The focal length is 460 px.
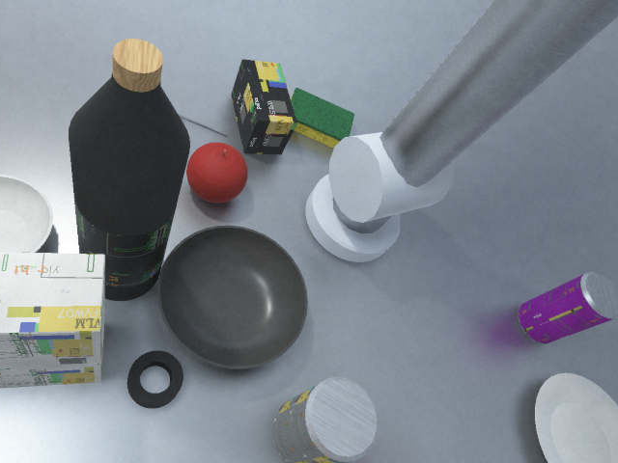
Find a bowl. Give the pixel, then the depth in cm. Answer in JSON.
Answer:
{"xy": [232, 297], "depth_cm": 56.1}

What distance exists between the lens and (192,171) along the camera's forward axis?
57.2cm

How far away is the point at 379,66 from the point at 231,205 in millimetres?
470

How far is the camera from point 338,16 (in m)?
0.95

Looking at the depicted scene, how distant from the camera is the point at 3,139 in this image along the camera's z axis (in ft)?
1.82

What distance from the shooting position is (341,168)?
0.58 metres

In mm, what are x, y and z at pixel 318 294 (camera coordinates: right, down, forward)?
(12, 83, 612)

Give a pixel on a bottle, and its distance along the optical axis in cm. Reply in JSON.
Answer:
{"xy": [127, 170], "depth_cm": 32.1}

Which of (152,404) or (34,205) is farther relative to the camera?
(34,205)

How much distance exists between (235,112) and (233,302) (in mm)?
313

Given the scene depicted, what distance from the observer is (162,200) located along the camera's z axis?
0.36 metres

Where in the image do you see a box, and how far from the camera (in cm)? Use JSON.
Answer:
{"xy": [263, 107], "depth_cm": 64.0}

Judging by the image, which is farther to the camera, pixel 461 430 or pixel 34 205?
pixel 461 430

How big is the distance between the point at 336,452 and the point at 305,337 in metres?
0.18

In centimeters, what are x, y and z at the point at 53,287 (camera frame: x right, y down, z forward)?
(-18.8, 4.2, 33.3)

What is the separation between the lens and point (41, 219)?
50.9cm

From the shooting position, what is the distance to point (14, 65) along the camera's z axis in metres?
0.61

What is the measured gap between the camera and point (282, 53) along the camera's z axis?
82.6 cm

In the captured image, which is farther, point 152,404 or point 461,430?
point 461,430

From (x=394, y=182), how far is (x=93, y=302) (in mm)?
339
